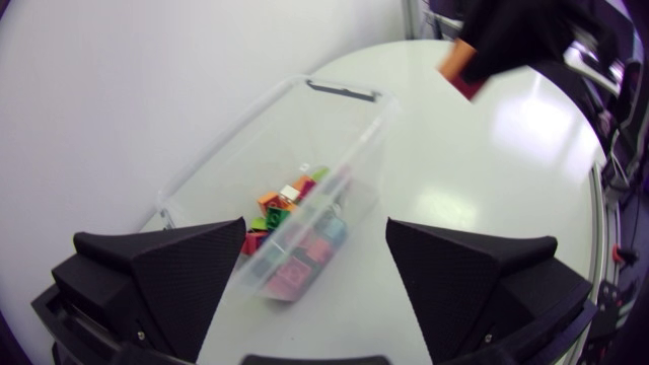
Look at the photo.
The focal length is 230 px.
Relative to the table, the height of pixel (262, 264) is seventeen centimetres.
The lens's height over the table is thirty-two centimetres.
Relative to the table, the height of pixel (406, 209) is zero centimetres.
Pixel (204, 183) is fourteen centimetres above the table.
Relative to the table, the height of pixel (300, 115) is twelve centimetres.
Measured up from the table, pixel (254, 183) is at eight centimetres.
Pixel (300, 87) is sixteen centimetres above the table.
